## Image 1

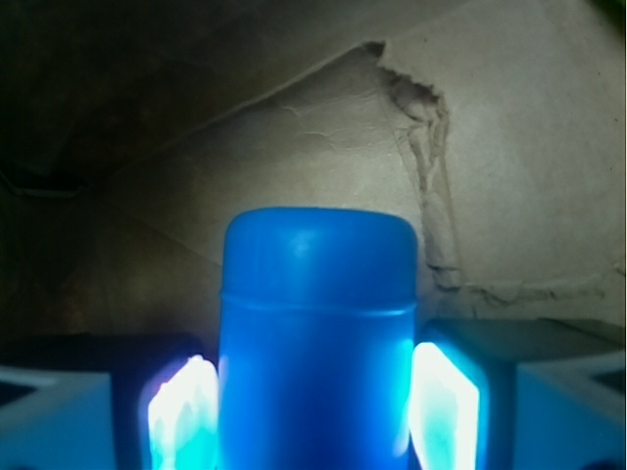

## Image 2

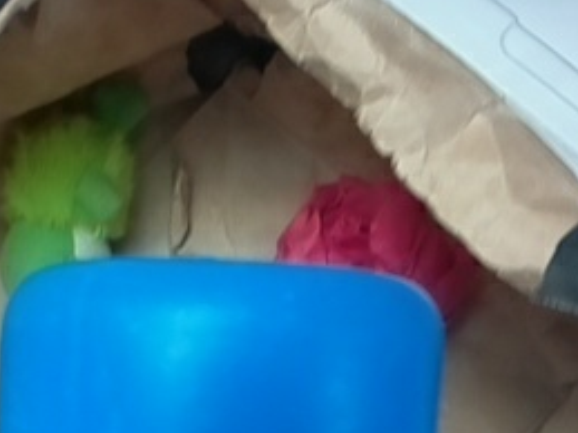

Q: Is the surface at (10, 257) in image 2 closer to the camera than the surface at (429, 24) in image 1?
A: nope
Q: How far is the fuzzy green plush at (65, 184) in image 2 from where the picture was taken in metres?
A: 0.210
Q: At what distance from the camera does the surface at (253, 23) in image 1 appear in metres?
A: 0.075
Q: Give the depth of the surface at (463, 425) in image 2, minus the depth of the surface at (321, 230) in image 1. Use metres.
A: 0.171
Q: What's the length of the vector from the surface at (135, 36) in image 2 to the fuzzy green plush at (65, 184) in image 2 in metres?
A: 0.050
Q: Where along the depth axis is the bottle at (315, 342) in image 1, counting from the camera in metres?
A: 0.059
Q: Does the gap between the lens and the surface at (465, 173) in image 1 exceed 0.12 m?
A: nope
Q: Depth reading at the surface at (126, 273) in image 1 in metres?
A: 0.089
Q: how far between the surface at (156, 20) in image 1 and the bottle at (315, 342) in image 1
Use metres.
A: 0.078
